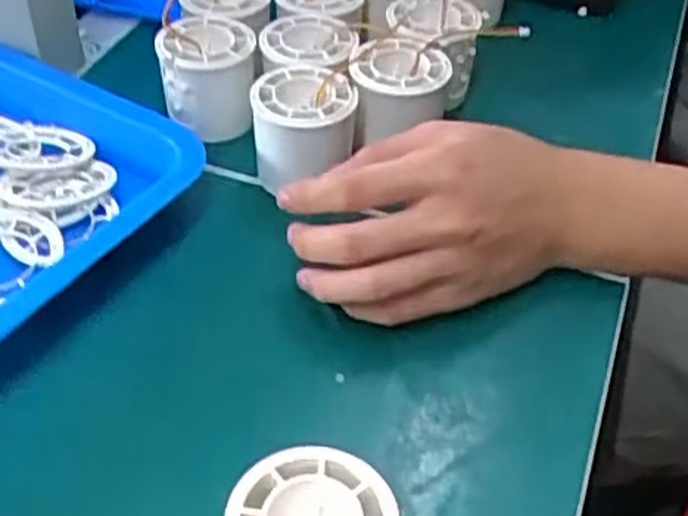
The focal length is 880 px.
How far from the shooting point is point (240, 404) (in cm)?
40.2

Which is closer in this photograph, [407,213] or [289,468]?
[289,468]

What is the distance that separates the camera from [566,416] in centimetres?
37.7

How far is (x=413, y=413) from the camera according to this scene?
374 mm

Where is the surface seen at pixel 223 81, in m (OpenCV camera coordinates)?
(-0.064, -0.094, 0.468)

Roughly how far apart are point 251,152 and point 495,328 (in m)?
0.169

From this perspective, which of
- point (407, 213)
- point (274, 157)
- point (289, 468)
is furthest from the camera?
point (274, 157)

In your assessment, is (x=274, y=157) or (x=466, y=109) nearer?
(x=274, y=157)

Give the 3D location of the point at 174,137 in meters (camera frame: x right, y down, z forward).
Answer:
(-0.088, -0.063, 0.457)

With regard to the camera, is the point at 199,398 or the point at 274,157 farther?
the point at 274,157

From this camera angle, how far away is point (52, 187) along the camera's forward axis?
1.454 ft

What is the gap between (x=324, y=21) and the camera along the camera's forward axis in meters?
0.500

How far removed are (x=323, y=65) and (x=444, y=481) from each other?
229 millimetres

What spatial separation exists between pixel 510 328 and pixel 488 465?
0.078m

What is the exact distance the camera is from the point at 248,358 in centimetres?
40.4

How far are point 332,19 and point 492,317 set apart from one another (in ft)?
0.658

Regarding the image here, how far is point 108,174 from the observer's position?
455mm

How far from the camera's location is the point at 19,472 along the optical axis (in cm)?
39.4

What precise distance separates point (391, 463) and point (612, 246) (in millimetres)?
151

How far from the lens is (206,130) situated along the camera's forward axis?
0.504 meters

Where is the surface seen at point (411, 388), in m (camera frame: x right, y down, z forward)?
(0.029, 0.056, 0.381)

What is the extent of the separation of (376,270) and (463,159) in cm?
6.0

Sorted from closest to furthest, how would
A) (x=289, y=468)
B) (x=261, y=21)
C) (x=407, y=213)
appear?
1. (x=289, y=468)
2. (x=407, y=213)
3. (x=261, y=21)
